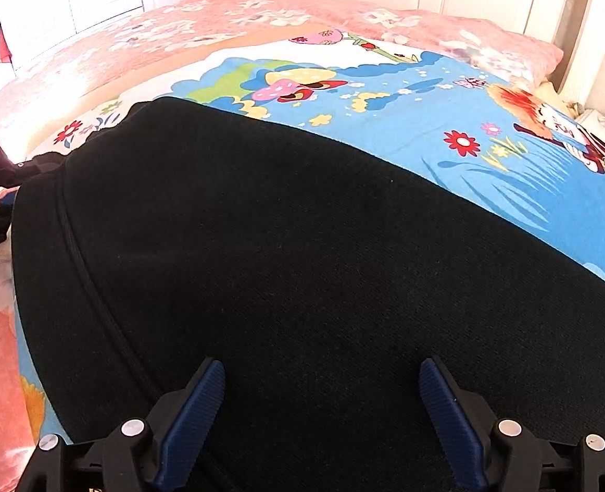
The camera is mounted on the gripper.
**Question:** Which of the surface at column 219, row 445 and the cartoon-print blanket @ column 556, row 187 is the camera farther from?
(a) the surface at column 219, row 445 (b) the cartoon-print blanket @ column 556, row 187
**Answer:** (b)

**Question:** camera to the surface at column 193, row 243 distance pls
(a) 0.152 m (b) 0.257 m
**Answer:** (a)

**Question:** Can you see whether the surface at column 506, row 353 or the surface at column 430, row 78 is farther from the camera?
(a) the surface at column 430, row 78 (b) the surface at column 506, row 353
**Answer:** (a)

**Question:** The surface at column 72, row 268 is further than the surface at column 588, row 378 by how much?
(a) 0.057 m (b) 0.028 m
**Answer:** (a)

